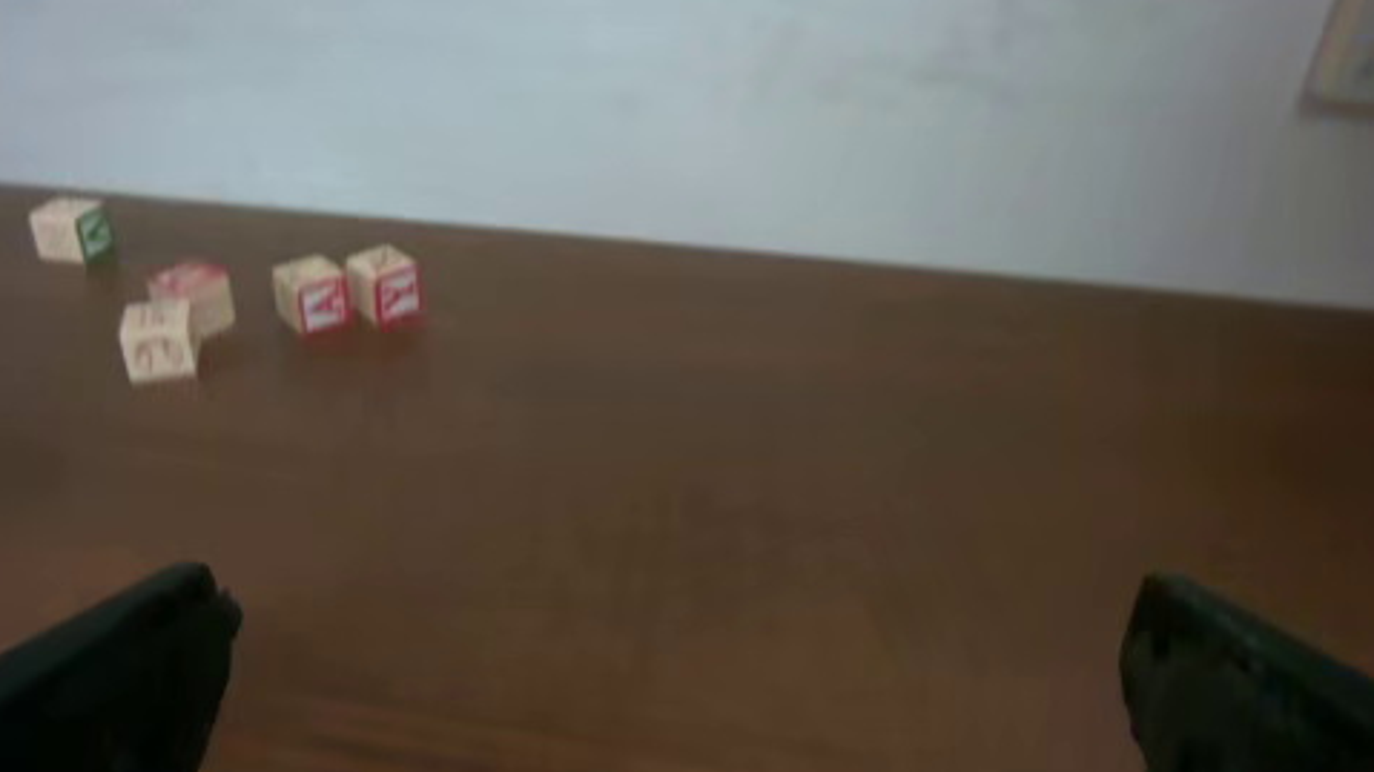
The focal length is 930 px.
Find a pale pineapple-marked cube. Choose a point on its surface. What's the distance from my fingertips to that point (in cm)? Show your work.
Where the fingertips would meet: pixel (669, 614), depth ≈ 9.5 cm
Pale pineapple-marked cube: pixel (159, 342), depth ≈ 46.1 cm
Ahead = object depth − fingertip depth = 46.1 − 9.5 = 36.6 cm
Right of the fingertips ≈ -25.5 cm
Down from the fingertips ≈ 0.0 cm
Straight-line distance = √(ahead² + right² + down²) = √(36.6² + (-25.5)² + 0.0²) = 44.6 cm
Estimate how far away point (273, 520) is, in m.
0.386
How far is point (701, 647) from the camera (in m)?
0.340
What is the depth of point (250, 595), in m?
0.350
